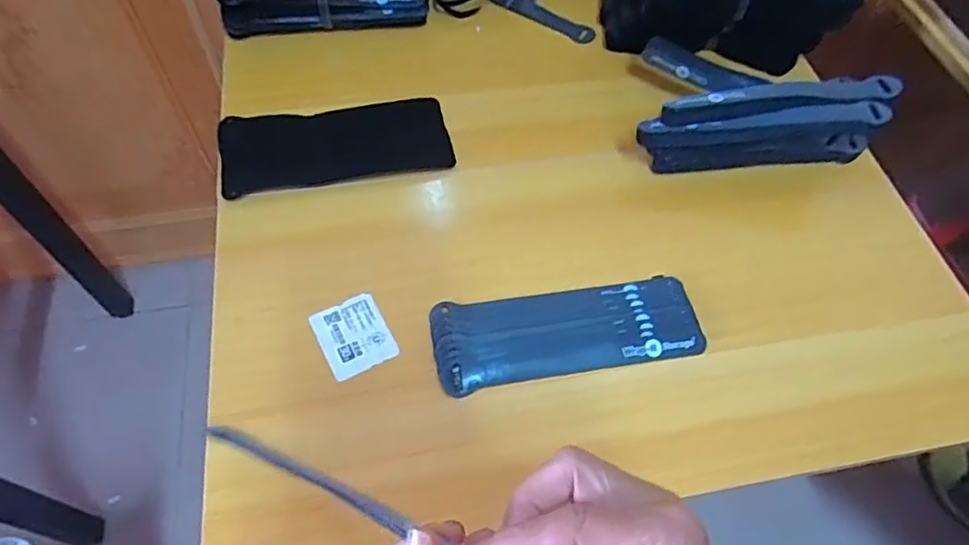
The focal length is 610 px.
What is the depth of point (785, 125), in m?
0.50
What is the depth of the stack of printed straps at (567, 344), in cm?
45.9
